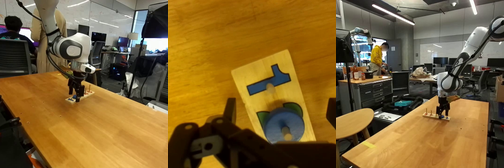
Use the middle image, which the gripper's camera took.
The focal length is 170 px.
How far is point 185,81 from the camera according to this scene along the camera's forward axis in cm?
15.9

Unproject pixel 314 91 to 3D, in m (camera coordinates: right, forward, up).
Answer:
(0.061, 0.168, -0.007)

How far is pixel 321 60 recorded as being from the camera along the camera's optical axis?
0.160 m

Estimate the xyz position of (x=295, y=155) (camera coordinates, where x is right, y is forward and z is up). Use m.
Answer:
(0.022, 0.085, -0.036)

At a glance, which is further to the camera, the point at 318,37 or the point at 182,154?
the point at 318,37

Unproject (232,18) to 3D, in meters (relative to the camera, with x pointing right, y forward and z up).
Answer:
(-0.017, 0.147, 0.056)

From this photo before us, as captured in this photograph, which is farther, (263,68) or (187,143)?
(263,68)

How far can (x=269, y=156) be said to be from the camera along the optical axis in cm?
7.5

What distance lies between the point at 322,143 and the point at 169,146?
0.082 metres

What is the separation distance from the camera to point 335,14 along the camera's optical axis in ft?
0.491

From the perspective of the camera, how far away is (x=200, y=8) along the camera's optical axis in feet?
0.470

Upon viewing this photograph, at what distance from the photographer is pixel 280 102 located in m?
0.164

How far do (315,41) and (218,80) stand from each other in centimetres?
9.5

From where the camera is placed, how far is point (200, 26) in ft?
0.483

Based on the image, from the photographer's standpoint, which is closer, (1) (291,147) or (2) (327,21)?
(1) (291,147)

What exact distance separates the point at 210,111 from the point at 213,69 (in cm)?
4.2

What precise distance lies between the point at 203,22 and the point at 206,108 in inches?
3.11

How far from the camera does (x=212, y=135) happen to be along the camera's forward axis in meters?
0.109

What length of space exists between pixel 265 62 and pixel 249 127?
6.9 centimetres

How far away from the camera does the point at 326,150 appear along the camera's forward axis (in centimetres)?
9.0

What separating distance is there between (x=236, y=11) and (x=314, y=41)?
0.074 meters
